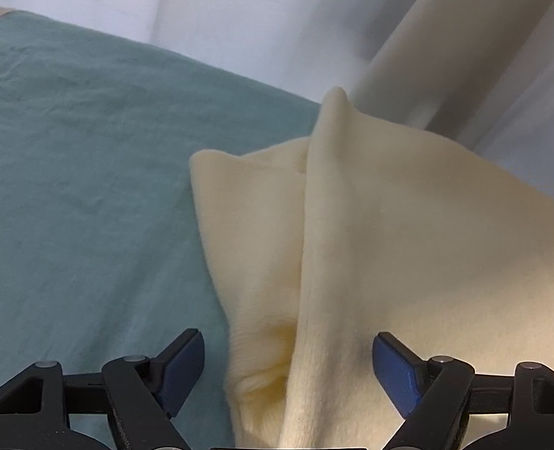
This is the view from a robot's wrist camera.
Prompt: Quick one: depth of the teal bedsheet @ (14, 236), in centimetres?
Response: It's roughly 15.8 cm from the lens.

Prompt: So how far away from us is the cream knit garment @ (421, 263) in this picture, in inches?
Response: I'd say 8.1 in.

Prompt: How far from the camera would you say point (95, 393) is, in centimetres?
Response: It's about 8.5 cm away.

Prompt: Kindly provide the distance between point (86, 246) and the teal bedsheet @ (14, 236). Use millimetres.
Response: About 36 mm apart.

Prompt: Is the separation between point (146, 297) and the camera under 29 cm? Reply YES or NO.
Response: YES

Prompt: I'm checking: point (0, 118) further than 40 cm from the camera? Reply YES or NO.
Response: NO

